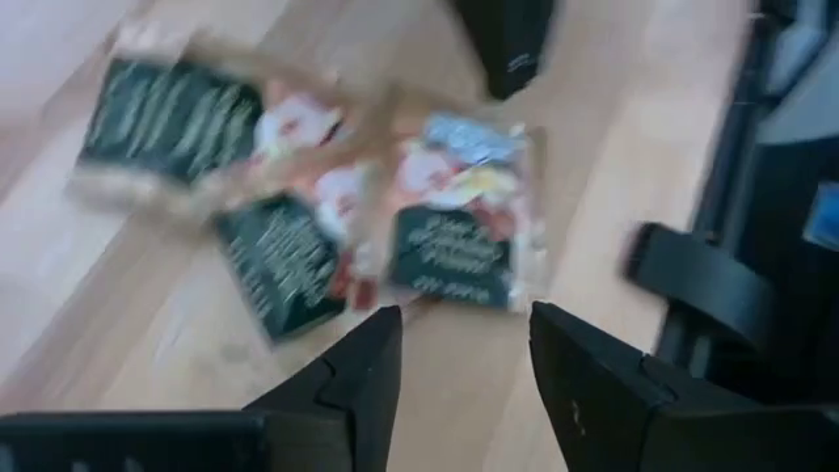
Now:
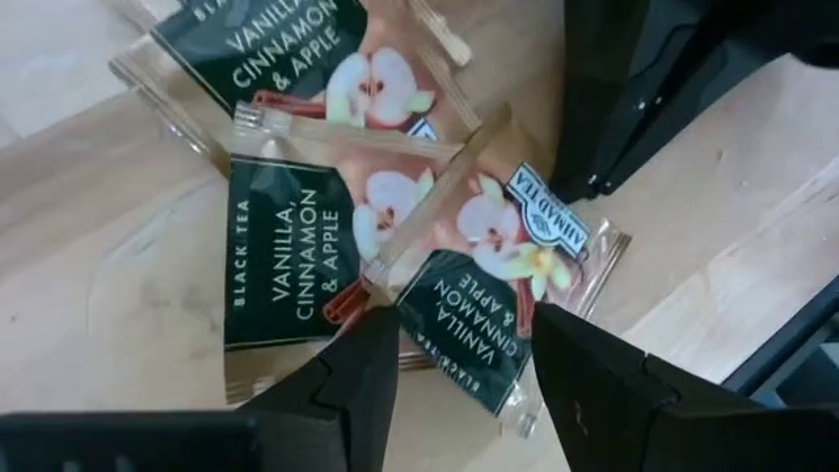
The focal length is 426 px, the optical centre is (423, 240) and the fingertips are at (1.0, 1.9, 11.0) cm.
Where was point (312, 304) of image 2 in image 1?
[318, 288]
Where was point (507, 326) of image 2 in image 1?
[481, 240]
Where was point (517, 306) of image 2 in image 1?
[482, 220]
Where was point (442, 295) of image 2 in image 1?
[418, 242]
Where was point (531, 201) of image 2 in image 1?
[450, 138]
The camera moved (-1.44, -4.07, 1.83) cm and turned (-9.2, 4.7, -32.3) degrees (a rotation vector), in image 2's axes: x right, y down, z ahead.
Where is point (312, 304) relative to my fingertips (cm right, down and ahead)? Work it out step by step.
In image 1: (318, 288)
Lens distortion: small
With the camera's turn undone = (318, 288) rotated by (9.2, -4.7, 32.3) degrees = (290, 148)
Parallax in y = 148 - 304 = -156 px
Pixels from centre = 148 - 240 = -92 px
Depth = (focal length × move down - pixels from centre × move ahead) / parallax = (426 × (-4.07) - (-92) × 1.83) / (-156) = (-1733.82 - (-168.36)) / (-156) = -1565.46 / (-156) = 10.0 cm
Right of the camera = (x - centre x) × depth / focal length = (312 - 423) × 10.0 / 426 = -2.6 cm
Down from the camera = (y - centre y) × depth / focal length = (304 - 240) × 10.0 / 426 = 1.5 cm
From the fingertips = (right, down, depth) - fingertips = (-2.6, 1.5, 10.0) - (1.0, 1.9, 11.0) = (-3.6, -0.4, -1.0) cm
Between the fingers? maybe
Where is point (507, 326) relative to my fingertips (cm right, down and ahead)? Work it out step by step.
In image 1: (481, 240)
Lens distortion: small
With the camera's turn undone = (481, 240) rotated by (9.2, -4.7, 32.3) degrees = (458, 196)
Parallax in y = 196 - 326 = -130 px
Pixels from centre = 196 - 240 = -44 px
Depth = (focal length × move down - pixels from centre × move ahead) / parallax = (426 × (-4.07) - (-44) × 1.83) / (-130) = (-1733.82 - (-80.52)) / (-130) = -1653.3 / (-130) = 12.7 cm
Right of the camera = (x - centre x) × depth / focal length = (507 - 423) × 12.7 / 426 = 2.5 cm
Down from the camera = (y - centre y) × depth / focal length = (326 - 240) × 12.7 / 426 = 2.6 cm
From the fingertips = (right, down, depth) - fingertips = (2.5, 2.6, 12.7) - (1.0, 1.9, 11.0) = (1.5, 0.7, 1.7) cm
Between the fingers? maybe
